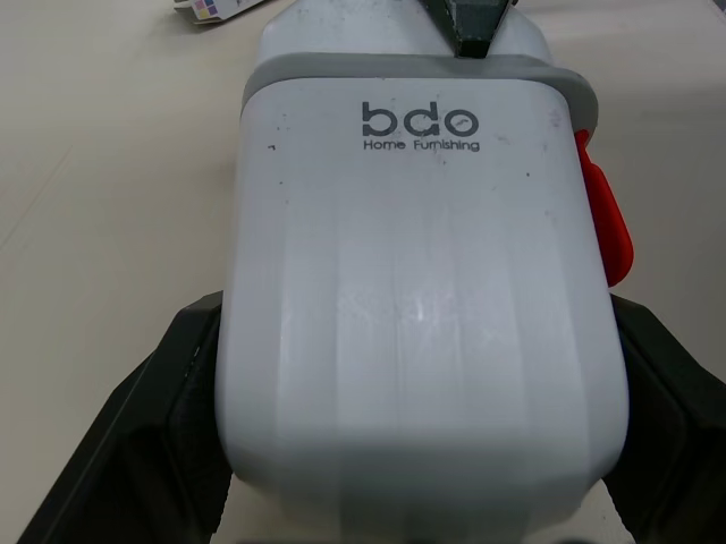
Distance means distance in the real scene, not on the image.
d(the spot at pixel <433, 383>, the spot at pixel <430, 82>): 2.0 inches.
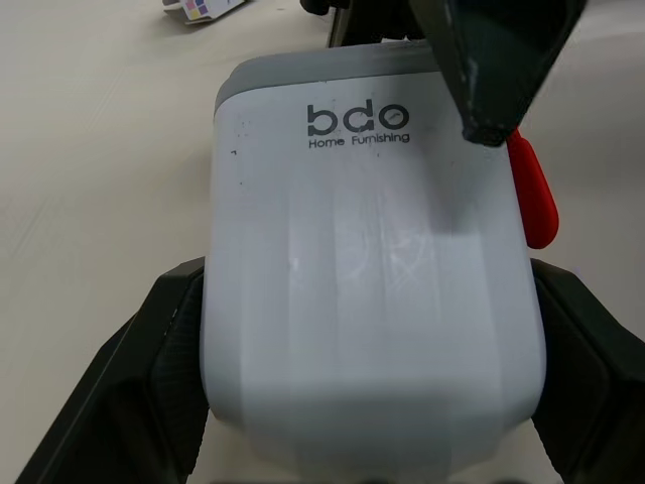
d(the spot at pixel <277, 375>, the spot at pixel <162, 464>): 1.0 inches.
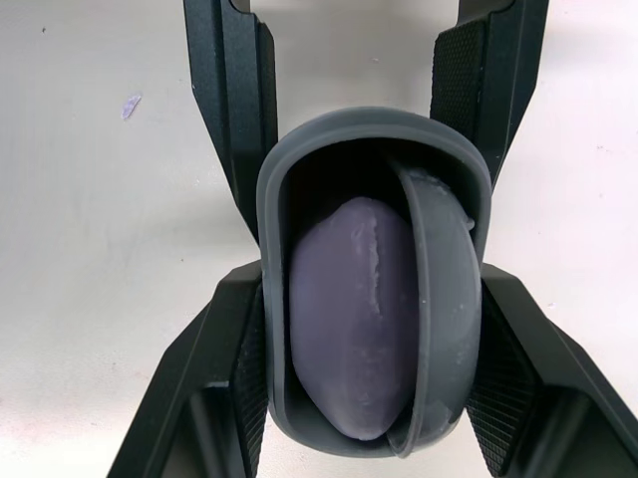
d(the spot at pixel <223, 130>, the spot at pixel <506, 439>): 3.0 inches.
